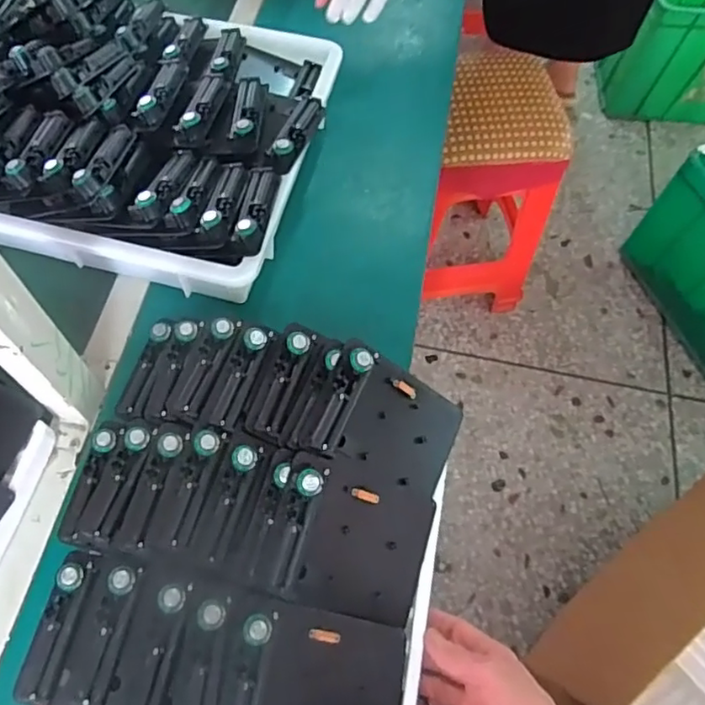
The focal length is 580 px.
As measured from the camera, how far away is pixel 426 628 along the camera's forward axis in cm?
49.0

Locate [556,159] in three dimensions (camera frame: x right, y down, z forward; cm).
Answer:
(37.0, -36.2, 113.5)

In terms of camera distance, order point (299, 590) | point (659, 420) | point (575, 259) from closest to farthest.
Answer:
point (299, 590), point (659, 420), point (575, 259)

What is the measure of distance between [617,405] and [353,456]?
120.1cm

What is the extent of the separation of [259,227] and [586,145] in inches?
67.16

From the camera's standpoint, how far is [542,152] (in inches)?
45.78

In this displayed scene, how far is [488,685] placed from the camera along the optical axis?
17.16 inches

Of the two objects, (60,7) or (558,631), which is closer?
(60,7)

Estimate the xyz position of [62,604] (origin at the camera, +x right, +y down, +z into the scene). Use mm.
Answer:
(-234, 201, 448)

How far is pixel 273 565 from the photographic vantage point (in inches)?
17.92

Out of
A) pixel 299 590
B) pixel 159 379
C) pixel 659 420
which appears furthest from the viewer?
pixel 659 420

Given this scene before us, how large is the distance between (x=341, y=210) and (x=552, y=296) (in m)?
1.051

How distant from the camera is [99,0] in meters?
0.675

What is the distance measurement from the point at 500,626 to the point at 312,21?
1.206 m

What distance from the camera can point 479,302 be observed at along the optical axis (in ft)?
5.262

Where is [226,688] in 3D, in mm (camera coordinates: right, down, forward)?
(-94, 242, 421)

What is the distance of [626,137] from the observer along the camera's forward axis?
6.472 ft

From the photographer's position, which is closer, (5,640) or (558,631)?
(5,640)

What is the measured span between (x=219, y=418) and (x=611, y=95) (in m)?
2.020

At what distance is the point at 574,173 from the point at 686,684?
143.1 cm

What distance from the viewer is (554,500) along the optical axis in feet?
4.547

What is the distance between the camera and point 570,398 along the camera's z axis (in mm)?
1517

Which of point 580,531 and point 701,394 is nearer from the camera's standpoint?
point 580,531
